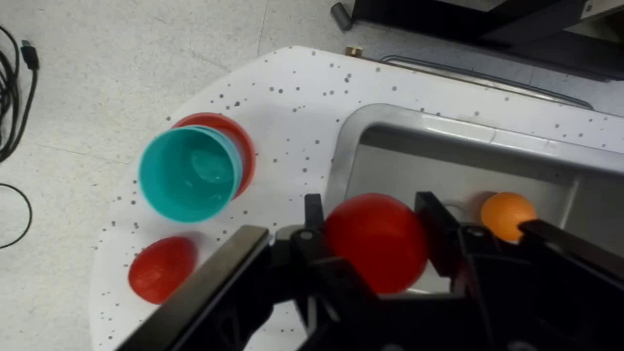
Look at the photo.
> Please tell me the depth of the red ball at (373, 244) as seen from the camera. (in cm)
14.5cm
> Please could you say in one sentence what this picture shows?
The picture shows a black gripper holding a round red object near a metal sink, with a teal cup and other colourful items nearby.
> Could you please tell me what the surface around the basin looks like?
It is a white surface with dark grey speckles and a curved edge.
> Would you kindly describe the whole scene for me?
A black gripper is holding a round red object over a speckled white counter with a metal basin set into it. A teal cup and a red item sit on the counter, and a round orange object is in the basin. The pale floor is visible beyond the counter, with black cables on the left.
